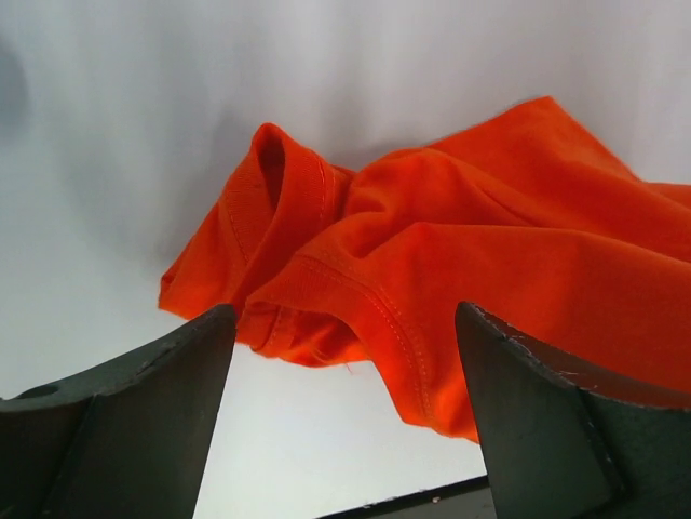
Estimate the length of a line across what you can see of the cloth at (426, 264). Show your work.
Real span ≈ 12.9 cm
Opposite edges: (415, 148), (443, 434)
Span in the image = sqrt((443 - 415)^2 + (434 - 148)^2) = 287 px
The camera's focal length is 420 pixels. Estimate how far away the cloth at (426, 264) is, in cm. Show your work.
Distance from the camera = focal length * real span / span in the image = 420 * 12.9 / 287 = 18.9 cm
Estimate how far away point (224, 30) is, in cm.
18.3
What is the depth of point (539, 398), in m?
0.086
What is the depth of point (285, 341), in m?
0.176
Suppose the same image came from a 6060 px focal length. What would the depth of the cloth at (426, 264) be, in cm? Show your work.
Distance from the camera = focal length * real span / span in the image = 6060 * 12.9 / 287 = 272.4 cm
